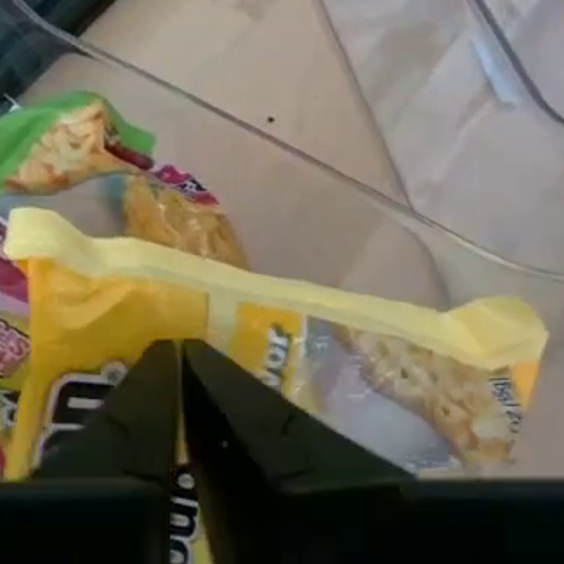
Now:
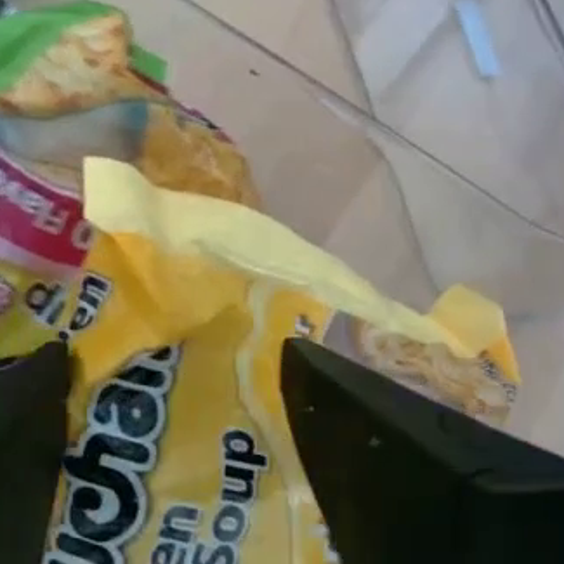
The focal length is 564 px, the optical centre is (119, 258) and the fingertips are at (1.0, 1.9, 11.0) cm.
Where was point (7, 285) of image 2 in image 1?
[25, 336]
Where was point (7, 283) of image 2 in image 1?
[25, 335]
